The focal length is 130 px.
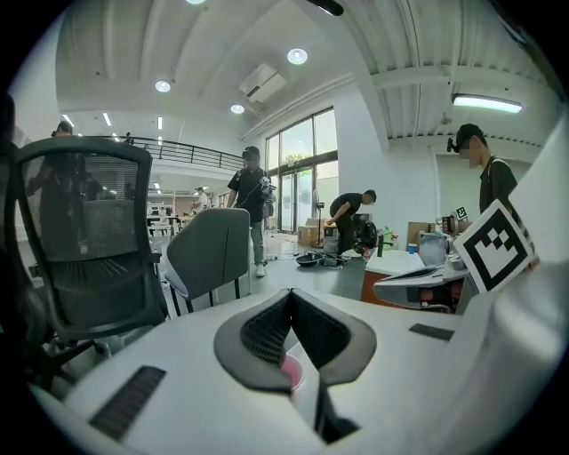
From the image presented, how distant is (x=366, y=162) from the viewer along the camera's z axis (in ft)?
9.265

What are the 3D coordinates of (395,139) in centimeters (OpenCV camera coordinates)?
(254.9, -202.3, 230.8)

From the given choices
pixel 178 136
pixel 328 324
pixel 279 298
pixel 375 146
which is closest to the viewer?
pixel 328 324

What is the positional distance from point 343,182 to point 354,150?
2.921 feet

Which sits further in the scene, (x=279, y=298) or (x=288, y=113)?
(x=288, y=113)

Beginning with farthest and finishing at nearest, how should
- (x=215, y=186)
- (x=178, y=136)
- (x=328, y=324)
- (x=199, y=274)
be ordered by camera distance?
(x=215, y=186) → (x=178, y=136) → (x=199, y=274) → (x=328, y=324)

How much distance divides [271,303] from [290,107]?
5.207 meters

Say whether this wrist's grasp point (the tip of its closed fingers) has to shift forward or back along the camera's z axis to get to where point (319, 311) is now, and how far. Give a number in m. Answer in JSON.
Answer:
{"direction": "back", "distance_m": 0.038}

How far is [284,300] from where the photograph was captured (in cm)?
9.2

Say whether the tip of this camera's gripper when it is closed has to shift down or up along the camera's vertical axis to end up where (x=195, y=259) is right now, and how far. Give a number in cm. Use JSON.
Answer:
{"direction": "down", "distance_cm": 8.0}

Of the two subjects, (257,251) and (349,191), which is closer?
(257,251)

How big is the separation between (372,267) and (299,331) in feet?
2.856

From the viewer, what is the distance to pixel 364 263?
6.584 ft

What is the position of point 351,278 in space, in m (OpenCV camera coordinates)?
(0.813, 0.668, 1.515)

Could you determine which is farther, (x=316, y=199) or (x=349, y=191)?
(x=316, y=199)

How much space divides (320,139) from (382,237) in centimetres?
397.1

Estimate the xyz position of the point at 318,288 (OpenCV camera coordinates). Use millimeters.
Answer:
(343, 671, 1325)

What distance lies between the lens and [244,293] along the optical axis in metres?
1.179

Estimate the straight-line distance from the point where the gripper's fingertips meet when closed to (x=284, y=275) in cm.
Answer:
162.3

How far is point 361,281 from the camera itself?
1.426 m

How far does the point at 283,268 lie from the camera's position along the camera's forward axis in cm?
184.8

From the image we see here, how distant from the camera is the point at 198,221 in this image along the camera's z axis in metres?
0.444

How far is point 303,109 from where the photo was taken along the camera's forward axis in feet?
11.634

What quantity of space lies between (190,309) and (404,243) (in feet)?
12.012

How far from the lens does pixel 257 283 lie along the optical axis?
1397mm

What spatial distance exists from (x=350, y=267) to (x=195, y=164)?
5228mm

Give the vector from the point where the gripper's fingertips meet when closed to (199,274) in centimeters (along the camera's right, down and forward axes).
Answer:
(-37.4, 15.4, 38.1)
